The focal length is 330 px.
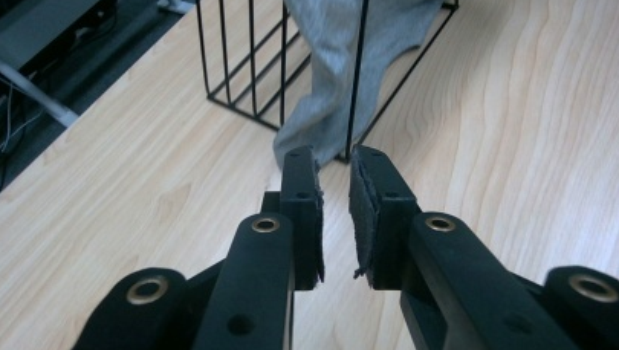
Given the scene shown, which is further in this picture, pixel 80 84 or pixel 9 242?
pixel 80 84

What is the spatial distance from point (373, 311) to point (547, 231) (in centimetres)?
11.3

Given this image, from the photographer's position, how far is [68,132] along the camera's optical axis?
335 mm

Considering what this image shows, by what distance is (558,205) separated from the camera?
20.1 centimetres

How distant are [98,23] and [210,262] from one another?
6.479 feet

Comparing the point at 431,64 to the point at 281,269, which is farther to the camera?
the point at 431,64

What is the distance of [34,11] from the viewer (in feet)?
3.895

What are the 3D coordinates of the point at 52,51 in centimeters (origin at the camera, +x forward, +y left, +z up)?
(159.4, 125.0, 60.3)

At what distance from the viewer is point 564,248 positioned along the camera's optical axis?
188mm

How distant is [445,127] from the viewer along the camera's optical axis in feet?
0.805

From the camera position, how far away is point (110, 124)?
0.328m

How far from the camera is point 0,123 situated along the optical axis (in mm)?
1445

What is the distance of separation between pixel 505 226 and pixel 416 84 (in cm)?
13.1

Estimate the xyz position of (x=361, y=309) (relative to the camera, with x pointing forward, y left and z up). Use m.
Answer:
(0.195, -0.031, -0.080)

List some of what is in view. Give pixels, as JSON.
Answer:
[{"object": "rack wires", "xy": [251, 57]}]

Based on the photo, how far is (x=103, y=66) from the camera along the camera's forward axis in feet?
4.978

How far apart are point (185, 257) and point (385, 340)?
146mm

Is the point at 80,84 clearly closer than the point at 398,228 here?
No
